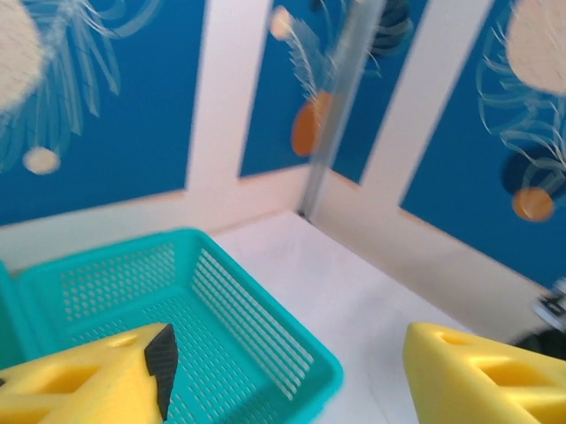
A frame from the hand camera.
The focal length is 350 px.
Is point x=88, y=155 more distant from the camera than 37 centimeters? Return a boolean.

True

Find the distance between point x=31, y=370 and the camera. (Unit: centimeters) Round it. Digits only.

7

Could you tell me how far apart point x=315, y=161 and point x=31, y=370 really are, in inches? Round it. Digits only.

34

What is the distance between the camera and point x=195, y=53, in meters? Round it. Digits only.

0.53

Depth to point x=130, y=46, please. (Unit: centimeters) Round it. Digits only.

45

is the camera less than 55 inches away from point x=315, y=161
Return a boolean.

True

